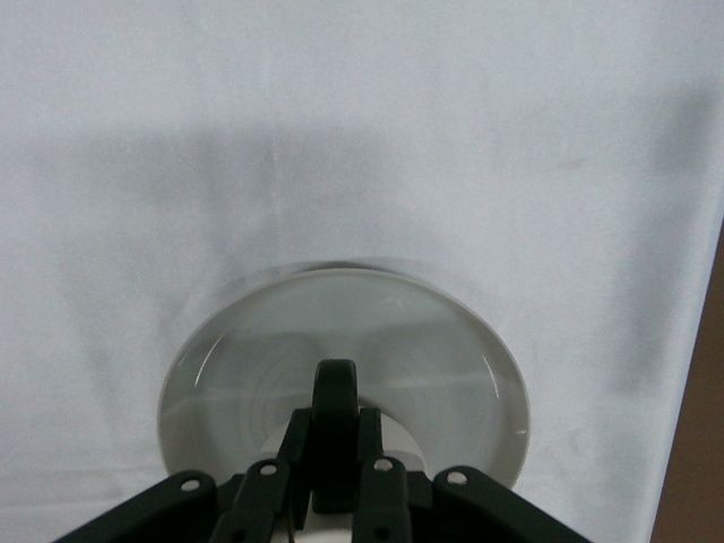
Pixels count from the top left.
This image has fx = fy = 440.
far object the spot at (705,491) vs the spot at (346,255)	The spot at (705,491)
estimated depth of the spot at (135,188)	7.6 in
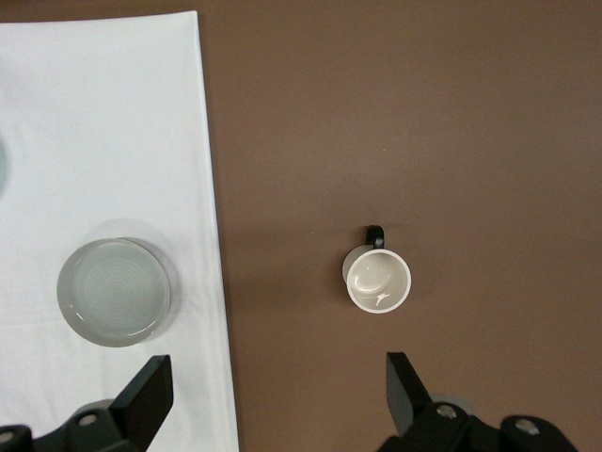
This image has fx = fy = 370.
estimated depth of the spot at (136,411)	4.6 in
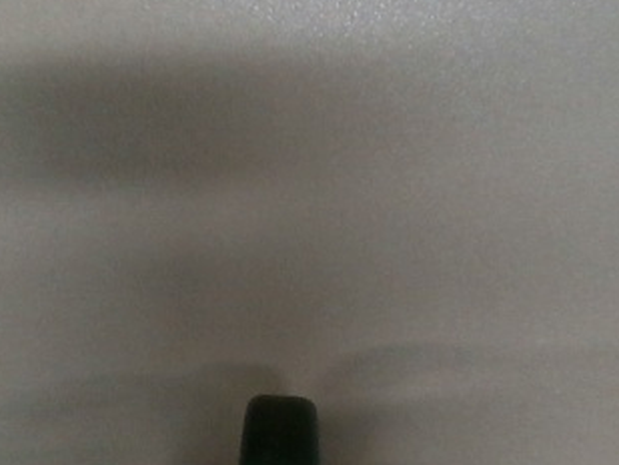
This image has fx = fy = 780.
estimated depth of the spot at (263,47)	7.2 in
